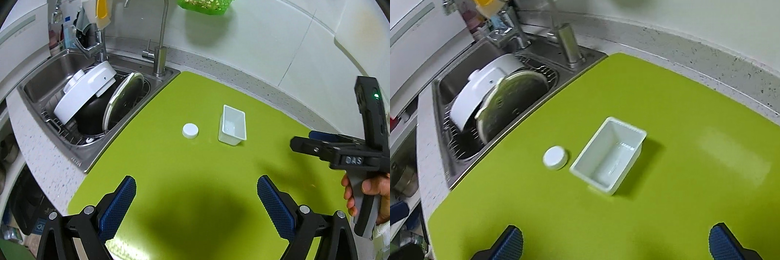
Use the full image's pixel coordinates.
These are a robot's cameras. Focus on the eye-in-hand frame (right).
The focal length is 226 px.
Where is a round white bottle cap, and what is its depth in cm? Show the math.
Location: (556, 157)
Edges: (546, 167), (564, 149)
Span in pixels = √((564 - 546)² + (167 - 149)²) = 25 px
True span ≈ 3.5 cm
Distance = focal length · true span / span in pixels = 226 · 3.5 / 25 = 31.6 cm
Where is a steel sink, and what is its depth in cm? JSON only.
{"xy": [460, 68], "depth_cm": 74.5}
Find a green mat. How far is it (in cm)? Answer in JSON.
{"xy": [688, 220], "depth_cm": 22.5}
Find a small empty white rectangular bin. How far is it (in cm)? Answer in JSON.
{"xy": [609, 156], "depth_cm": 28.1}
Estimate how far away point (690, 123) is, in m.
0.289
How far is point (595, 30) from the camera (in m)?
0.459
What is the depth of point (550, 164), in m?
0.288
